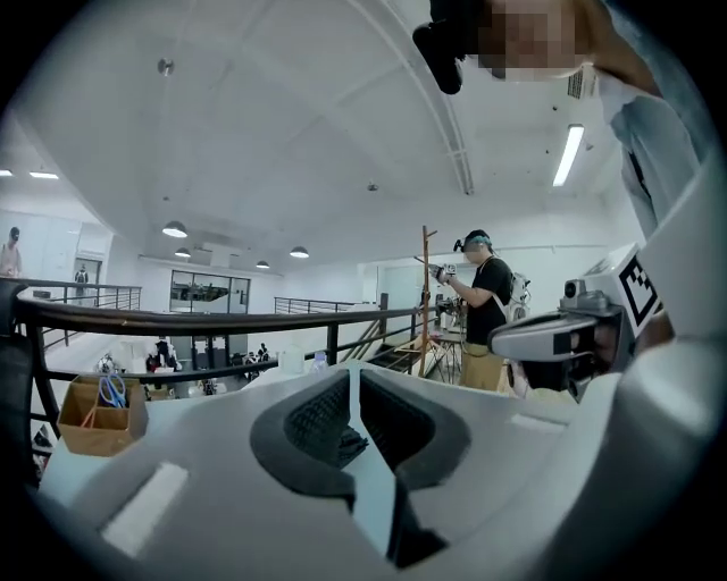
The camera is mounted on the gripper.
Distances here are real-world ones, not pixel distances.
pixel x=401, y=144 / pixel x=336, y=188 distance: 6 feet.
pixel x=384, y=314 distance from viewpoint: 5 feet.
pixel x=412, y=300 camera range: 17 feet.
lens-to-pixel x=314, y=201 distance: 13 feet.
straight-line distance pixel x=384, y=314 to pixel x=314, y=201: 12 feet.
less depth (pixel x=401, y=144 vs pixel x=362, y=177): Pixel x=401, y=144.
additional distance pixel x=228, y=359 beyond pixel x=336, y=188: 9 feet.
